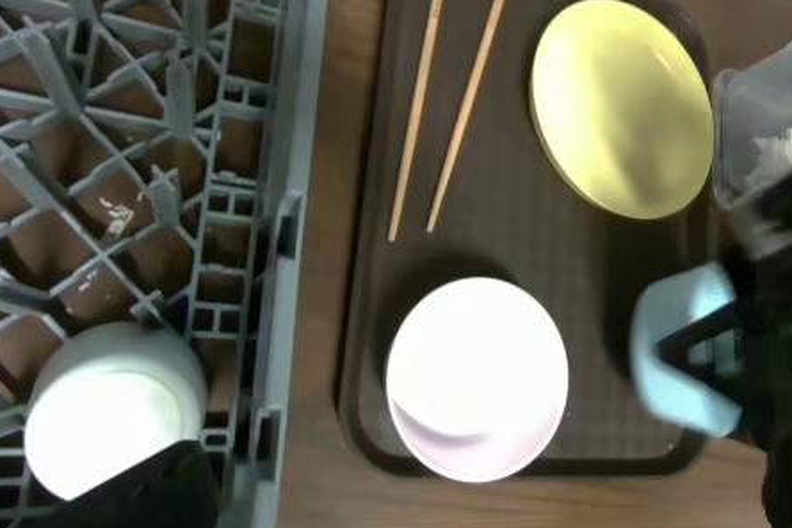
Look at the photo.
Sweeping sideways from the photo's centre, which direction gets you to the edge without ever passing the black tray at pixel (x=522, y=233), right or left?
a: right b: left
b
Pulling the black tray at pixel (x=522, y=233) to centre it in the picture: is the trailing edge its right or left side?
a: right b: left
a
